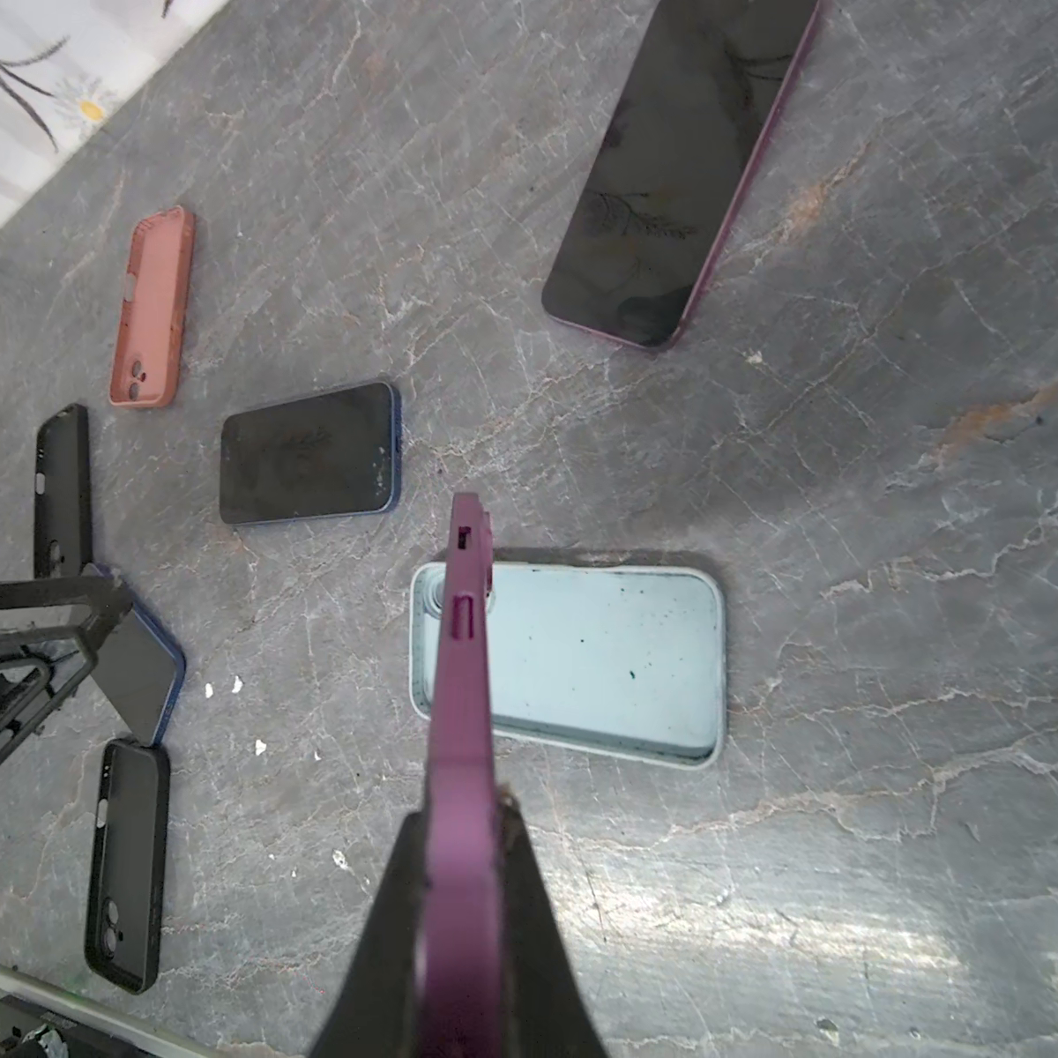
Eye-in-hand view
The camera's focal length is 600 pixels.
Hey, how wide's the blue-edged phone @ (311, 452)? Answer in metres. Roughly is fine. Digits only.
0.07
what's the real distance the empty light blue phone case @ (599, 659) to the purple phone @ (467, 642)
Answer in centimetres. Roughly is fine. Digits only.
19
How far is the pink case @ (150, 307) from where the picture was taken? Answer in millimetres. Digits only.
489
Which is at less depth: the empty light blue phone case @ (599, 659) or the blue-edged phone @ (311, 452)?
empty light blue phone case
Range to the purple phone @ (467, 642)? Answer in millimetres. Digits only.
92
